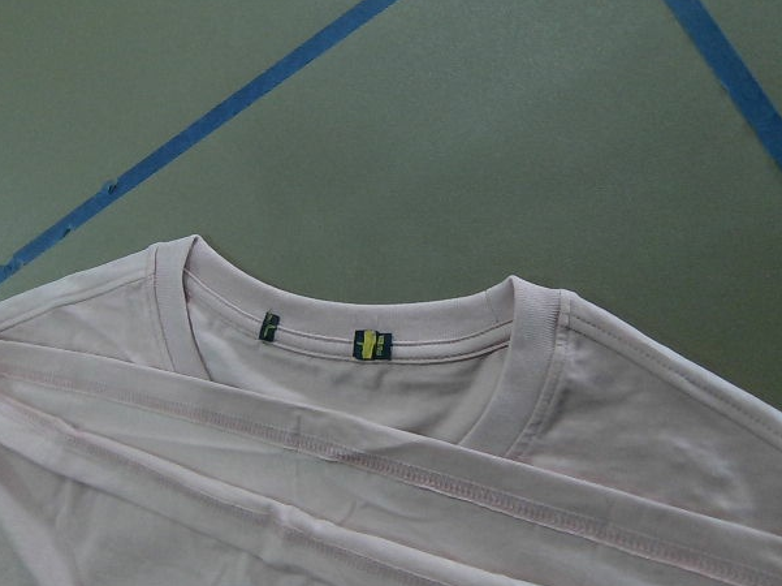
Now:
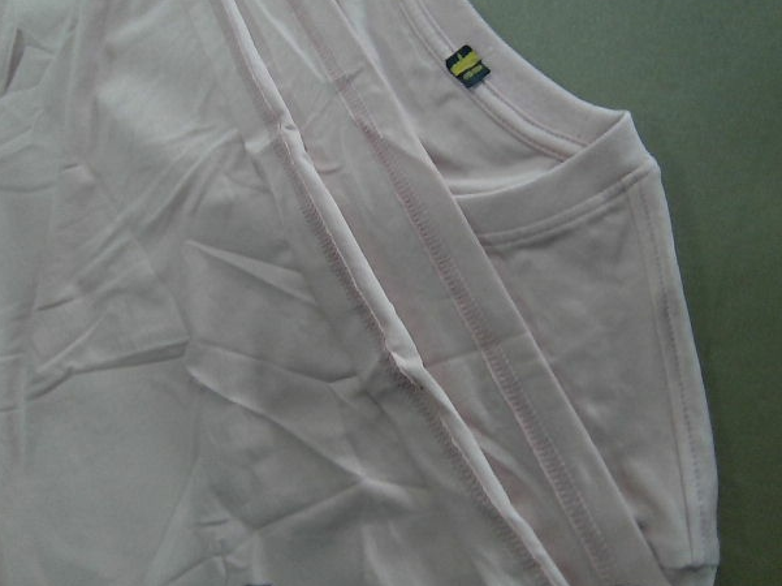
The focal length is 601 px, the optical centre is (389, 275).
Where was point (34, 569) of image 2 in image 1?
out of view
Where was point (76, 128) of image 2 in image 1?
out of view
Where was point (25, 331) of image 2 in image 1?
out of view
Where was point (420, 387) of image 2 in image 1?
out of view
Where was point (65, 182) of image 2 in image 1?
out of view
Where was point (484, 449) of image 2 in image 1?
out of view
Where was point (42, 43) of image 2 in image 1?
out of view
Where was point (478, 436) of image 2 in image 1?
out of view
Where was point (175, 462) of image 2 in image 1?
out of view
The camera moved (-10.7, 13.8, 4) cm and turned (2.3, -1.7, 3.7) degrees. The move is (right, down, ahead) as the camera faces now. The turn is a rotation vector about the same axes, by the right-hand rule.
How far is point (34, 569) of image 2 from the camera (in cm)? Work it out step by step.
Match in image 1: out of view, so can't triangulate
Estimated depth ~ 29.4 cm
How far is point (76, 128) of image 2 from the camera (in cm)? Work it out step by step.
Match in image 1: out of view, so can't triangulate
Estimated depth ~ 31.5 cm
